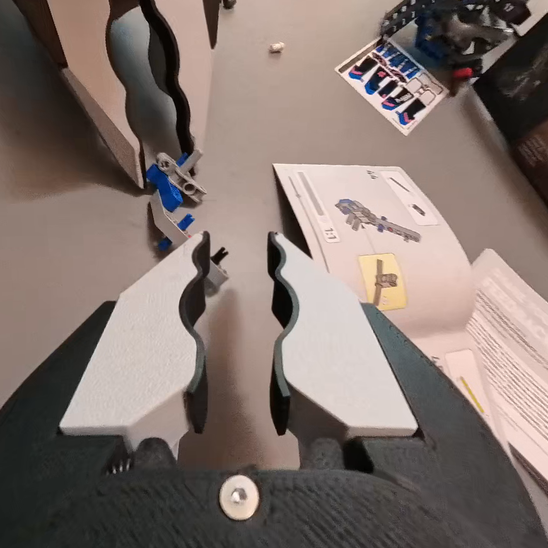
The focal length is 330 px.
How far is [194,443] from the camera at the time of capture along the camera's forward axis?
0.156m

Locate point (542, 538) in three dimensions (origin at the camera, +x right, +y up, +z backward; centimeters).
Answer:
(3.9, -3.9, -5.5)

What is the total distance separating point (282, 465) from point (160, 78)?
22.3 centimetres

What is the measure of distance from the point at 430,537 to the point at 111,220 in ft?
0.585

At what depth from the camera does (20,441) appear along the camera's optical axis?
56 millimetres

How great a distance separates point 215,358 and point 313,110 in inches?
7.62

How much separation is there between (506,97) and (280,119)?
0.205 metres

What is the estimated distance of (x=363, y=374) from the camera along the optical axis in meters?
0.076

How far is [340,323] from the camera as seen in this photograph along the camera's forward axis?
0.089 metres

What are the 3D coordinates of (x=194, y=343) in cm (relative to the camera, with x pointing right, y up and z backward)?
(-2.0, -1.7, -7.9)

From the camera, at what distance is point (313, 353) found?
0.263 feet

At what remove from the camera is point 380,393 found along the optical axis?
0.073 metres

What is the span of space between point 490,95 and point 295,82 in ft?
0.596

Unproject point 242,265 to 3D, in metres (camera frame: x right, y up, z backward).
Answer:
(-0.020, 0.005, -0.192)

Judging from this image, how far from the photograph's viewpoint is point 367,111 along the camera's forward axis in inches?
10.66

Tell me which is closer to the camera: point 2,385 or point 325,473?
point 325,473

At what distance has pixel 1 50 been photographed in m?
0.179

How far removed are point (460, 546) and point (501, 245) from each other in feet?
0.890

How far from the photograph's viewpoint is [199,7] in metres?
0.155
